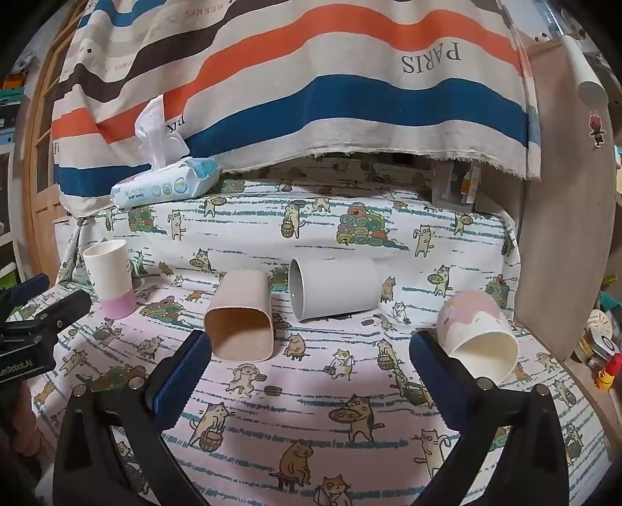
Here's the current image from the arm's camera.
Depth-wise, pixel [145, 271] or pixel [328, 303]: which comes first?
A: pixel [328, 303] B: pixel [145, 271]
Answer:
A
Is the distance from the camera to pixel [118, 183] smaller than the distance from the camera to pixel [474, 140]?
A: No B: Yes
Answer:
A
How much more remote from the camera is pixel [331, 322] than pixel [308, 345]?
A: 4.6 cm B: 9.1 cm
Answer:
A
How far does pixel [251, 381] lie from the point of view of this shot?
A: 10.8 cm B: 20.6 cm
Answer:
B
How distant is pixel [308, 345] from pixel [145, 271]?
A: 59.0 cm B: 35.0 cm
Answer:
B
